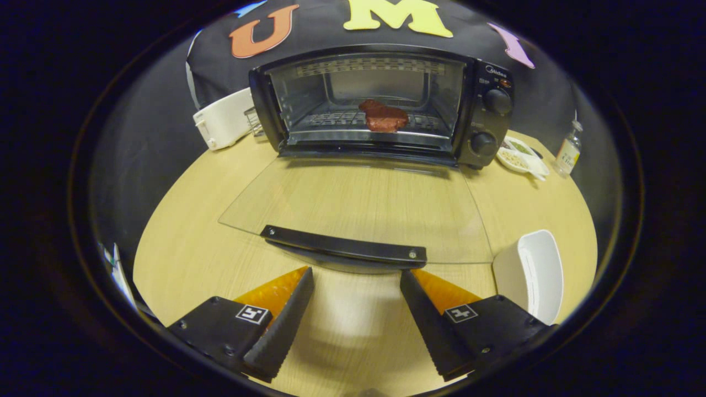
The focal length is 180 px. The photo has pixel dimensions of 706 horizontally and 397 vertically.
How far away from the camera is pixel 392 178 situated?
0.242 metres

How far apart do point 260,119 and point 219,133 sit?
0.269 meters

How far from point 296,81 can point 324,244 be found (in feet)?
0.980

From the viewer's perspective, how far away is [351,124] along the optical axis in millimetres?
282

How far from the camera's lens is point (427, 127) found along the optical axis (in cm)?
26.7

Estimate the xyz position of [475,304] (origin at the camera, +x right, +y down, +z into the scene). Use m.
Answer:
(0.065, 0.065, 0.064)

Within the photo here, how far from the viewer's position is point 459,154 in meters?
0.209

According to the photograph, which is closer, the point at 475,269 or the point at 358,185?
the point at 475,269

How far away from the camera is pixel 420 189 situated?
22.2 centimetres

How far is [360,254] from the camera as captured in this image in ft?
0.419

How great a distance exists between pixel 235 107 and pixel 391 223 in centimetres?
53.1

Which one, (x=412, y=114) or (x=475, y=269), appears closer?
(x=475, y=269)

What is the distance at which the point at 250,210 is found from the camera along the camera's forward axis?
0.697ft

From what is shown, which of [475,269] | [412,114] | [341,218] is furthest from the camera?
[412,114]

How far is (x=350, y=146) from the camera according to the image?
24.9 cm

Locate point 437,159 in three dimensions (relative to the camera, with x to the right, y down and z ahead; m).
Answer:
(0.110, -0.067, 0.224)

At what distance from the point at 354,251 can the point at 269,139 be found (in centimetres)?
23.8

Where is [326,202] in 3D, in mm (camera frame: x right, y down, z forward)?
(-39, 1, 216)

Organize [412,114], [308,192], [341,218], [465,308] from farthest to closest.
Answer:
[412,114]
[308,192]
[341,218]
[465,308]

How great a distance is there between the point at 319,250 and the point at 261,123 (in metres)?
0.231

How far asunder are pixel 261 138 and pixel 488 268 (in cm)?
50.5

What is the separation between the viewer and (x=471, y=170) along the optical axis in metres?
0.250

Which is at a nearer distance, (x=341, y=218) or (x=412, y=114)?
(x=341, y=218)
